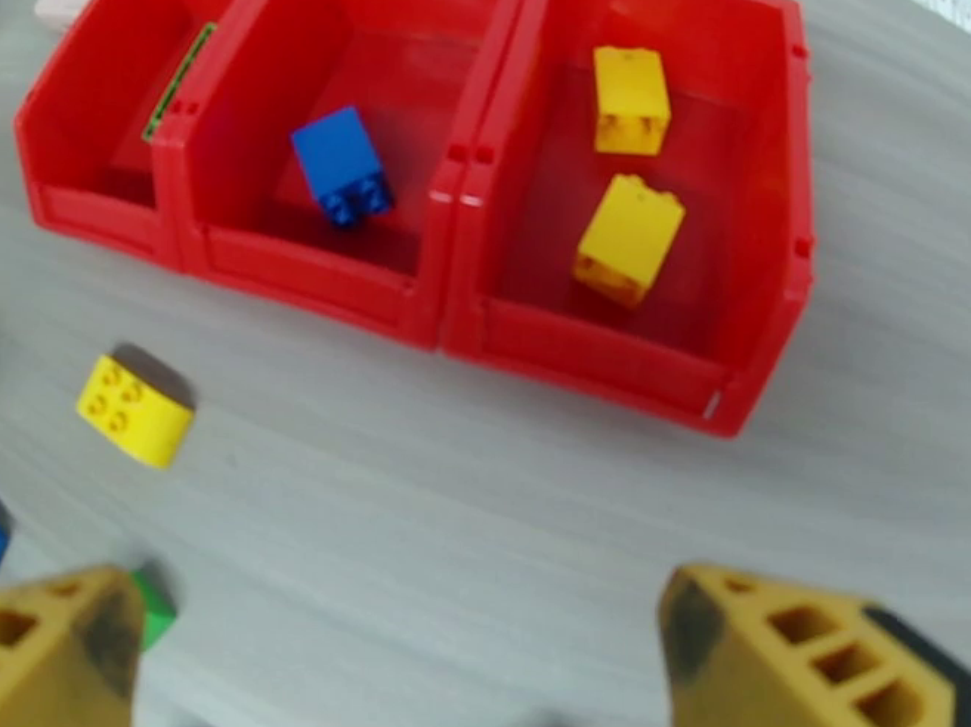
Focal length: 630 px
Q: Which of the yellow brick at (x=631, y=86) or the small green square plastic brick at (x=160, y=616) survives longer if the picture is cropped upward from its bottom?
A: the yellow brick
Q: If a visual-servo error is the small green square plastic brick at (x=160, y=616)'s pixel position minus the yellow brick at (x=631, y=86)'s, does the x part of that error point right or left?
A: left
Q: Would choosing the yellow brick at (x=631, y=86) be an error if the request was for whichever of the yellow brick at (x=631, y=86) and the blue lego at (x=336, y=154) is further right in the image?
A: no
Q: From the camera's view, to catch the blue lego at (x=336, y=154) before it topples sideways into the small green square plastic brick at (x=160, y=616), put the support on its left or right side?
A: left
